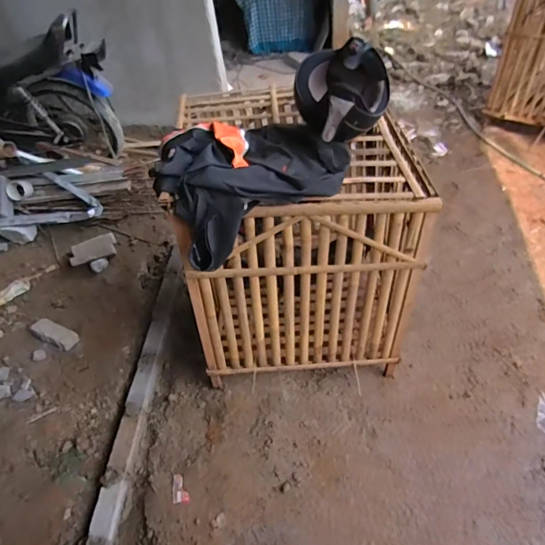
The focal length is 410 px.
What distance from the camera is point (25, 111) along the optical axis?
2152 mm

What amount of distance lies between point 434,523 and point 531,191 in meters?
1.661

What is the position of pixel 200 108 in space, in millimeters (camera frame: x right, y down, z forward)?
(-268, -609, 1519)

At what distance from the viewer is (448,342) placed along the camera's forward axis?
1635 mm

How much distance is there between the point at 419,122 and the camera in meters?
2.662

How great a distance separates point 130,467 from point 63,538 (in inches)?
10.09

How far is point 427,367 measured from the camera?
1.570 metres

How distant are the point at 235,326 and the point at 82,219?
1194 mm

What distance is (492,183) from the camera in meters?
2.164

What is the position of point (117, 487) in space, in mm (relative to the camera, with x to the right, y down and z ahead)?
(-501, 695, 1323)

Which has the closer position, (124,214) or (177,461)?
(177,461)

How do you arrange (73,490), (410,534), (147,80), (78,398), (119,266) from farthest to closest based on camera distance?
(147,80), (119,266), (78,398), (73,490), (410,534)

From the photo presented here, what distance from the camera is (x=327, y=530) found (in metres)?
1.253

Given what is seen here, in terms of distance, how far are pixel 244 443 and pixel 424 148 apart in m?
1.900

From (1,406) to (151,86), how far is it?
1.817 meters

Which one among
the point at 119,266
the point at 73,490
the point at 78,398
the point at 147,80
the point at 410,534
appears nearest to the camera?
the point at 410,534

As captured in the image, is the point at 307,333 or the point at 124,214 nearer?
the point at 307,333

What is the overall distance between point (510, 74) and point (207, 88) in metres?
1.708

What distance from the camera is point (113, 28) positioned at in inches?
85.64

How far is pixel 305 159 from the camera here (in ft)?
3.810

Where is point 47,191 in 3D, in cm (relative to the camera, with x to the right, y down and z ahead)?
(-117.0, -42.4, 213.1)

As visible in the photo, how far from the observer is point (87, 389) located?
157.1 centimetres

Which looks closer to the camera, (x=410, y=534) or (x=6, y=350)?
(x=410, y=534)
